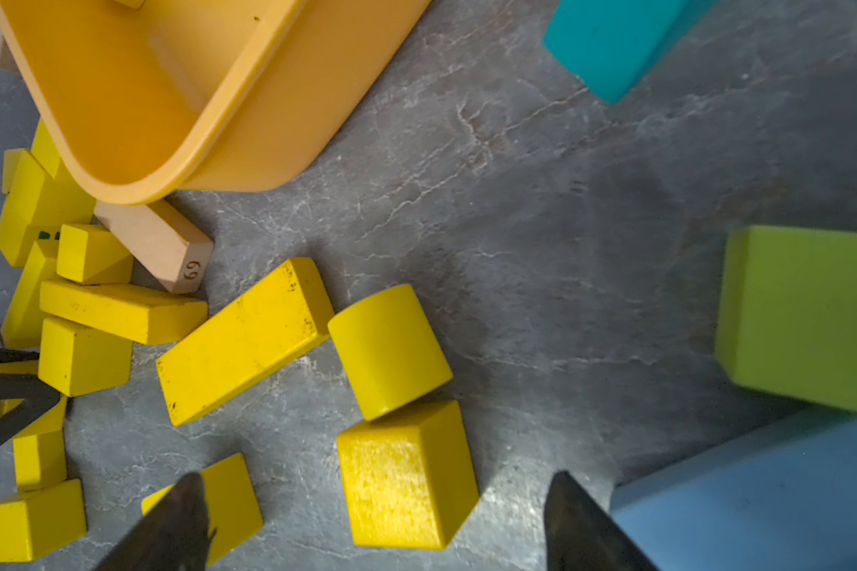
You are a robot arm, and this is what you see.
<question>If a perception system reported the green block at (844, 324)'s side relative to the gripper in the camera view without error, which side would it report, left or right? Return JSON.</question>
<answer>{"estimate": "right"}</answer>
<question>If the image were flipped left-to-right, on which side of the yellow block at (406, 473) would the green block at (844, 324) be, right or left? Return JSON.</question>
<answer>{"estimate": "left"}</answer>
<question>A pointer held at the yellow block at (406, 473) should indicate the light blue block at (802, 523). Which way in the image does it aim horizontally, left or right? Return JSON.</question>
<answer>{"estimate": "right"}</answer>
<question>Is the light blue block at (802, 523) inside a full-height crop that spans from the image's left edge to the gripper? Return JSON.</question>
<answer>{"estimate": "no"}</answer>
